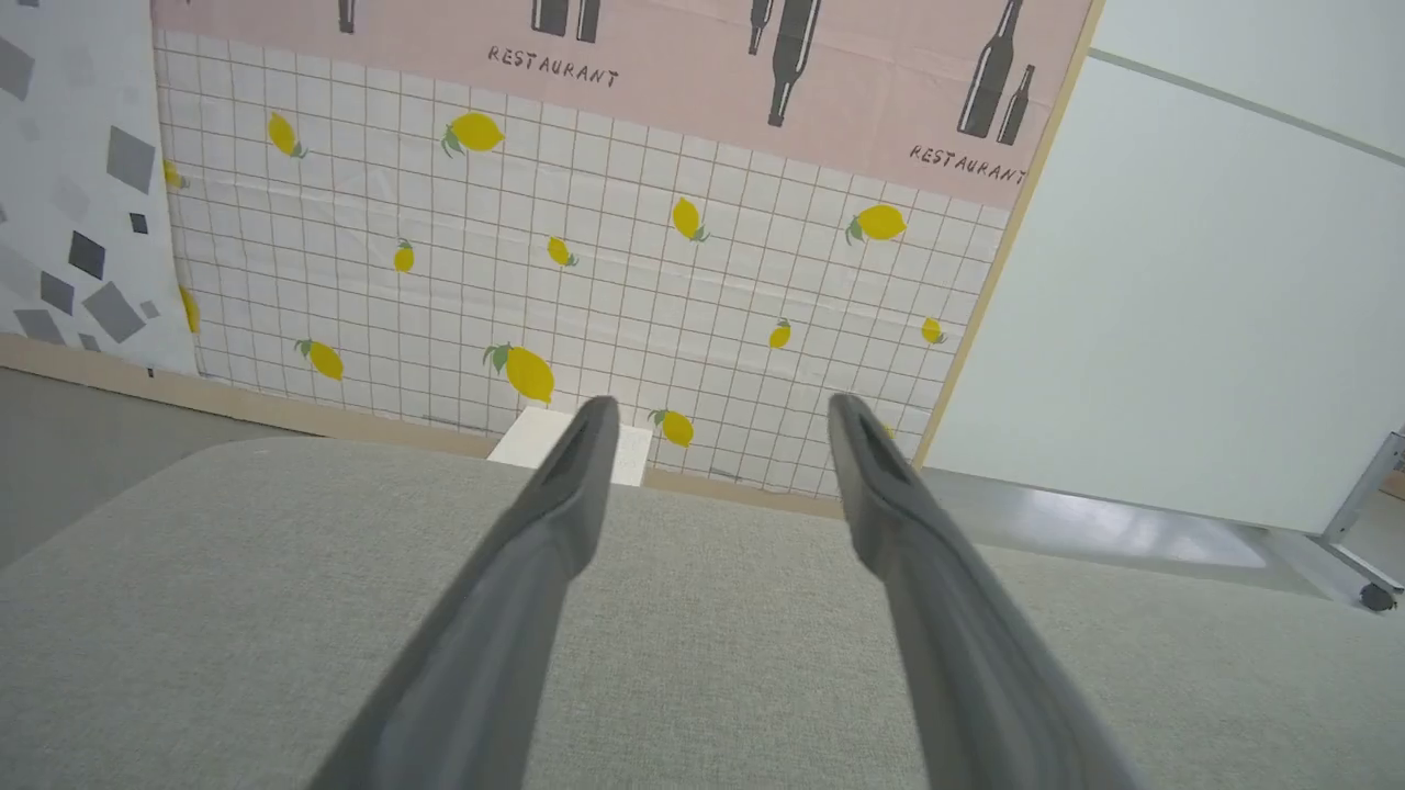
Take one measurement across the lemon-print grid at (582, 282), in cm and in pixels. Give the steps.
Actual span ≈ 125.3 cm
Edges: (171, 198), (950, 358)
Apparent span = √((950 - 171)² + (358 - 198)²) = 795 px
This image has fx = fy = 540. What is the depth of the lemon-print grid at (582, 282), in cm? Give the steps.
Depth = focal length · actual span / apparent span = 540 · 125.3 / 795 = 85.1 cm
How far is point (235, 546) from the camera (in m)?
0.28
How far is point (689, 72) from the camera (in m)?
0.72
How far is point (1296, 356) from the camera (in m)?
1.06
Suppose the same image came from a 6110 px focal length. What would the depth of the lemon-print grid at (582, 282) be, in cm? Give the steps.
Depth = focal length · actual span / apparent span = 6110 · 125.3 / 795 = 963.0 cm
